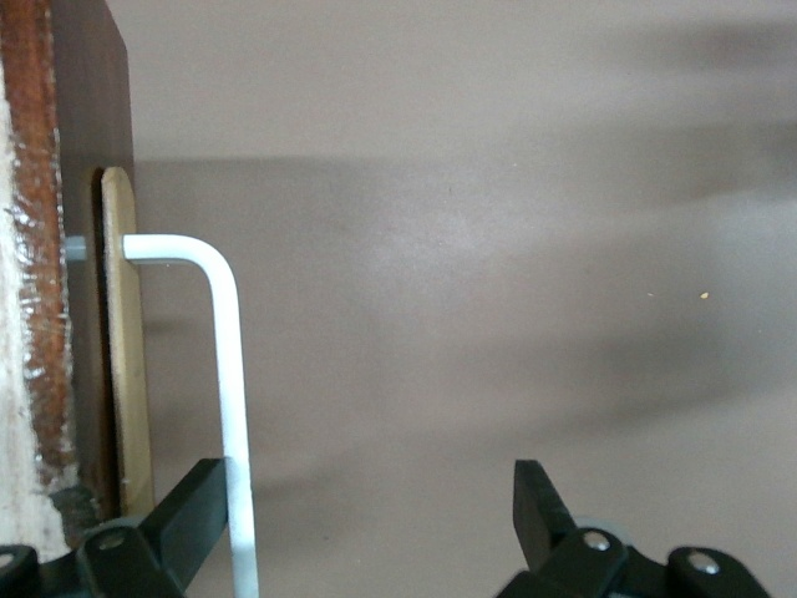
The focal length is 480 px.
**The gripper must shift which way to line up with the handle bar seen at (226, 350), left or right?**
left

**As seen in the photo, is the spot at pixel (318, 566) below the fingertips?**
yes

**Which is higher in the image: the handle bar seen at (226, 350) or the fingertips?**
the handle bar seen at (226, 350)

